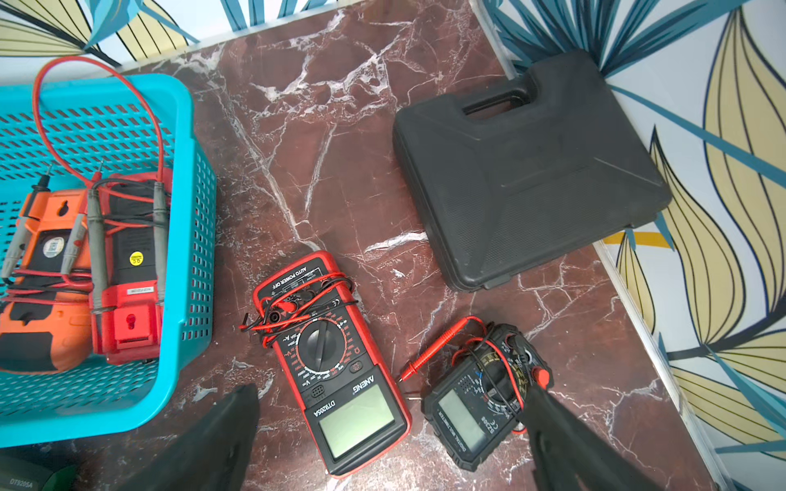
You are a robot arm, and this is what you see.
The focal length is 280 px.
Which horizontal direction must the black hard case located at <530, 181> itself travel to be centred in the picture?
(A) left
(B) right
(A)
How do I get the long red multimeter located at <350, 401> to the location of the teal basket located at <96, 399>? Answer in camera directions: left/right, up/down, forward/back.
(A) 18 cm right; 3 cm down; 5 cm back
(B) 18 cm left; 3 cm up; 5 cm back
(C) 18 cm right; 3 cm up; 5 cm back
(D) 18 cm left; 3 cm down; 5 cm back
(B)
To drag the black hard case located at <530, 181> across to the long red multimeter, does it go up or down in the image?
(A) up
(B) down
(B)
